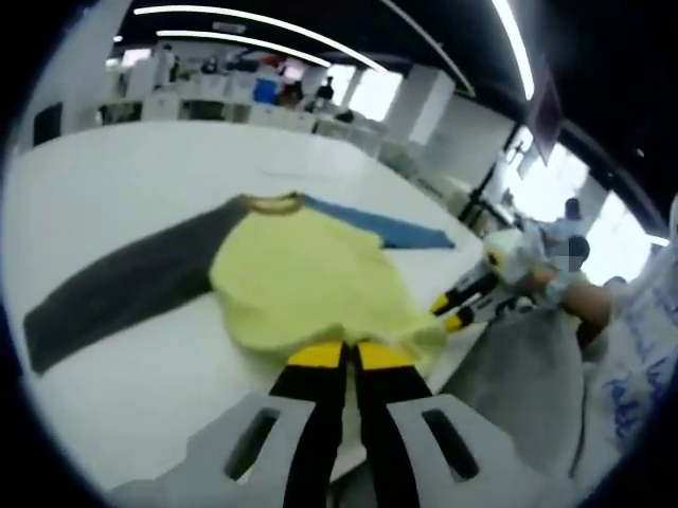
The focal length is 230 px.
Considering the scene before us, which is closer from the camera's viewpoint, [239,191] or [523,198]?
[239,191]

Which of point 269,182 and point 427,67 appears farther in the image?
point 427,67

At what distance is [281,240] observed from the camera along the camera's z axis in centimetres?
33.9

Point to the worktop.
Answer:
(117, 180)

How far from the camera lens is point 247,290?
9.13 inches

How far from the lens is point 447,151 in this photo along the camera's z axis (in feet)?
14.14

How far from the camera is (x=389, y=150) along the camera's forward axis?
346.4cm

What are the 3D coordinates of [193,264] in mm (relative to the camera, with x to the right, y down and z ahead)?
(-191, 20, 232)

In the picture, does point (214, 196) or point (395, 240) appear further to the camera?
point (395, 240)

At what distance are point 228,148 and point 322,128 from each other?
235.7 cm

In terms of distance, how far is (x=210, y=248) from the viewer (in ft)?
0.87

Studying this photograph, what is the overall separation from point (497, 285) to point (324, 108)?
10.866 ft

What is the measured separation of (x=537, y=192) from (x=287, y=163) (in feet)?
14.02

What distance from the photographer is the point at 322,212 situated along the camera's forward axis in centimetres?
46.3

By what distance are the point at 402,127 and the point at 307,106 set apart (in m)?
2.27

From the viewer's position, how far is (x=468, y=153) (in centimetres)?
401.0

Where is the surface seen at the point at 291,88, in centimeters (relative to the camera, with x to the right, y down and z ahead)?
(-118.4, -338.2, 379.3)

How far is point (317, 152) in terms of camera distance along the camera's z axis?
33.37 inches

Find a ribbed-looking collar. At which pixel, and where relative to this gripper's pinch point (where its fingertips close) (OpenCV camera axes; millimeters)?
[270, 202], offset (-148, -139, 291)
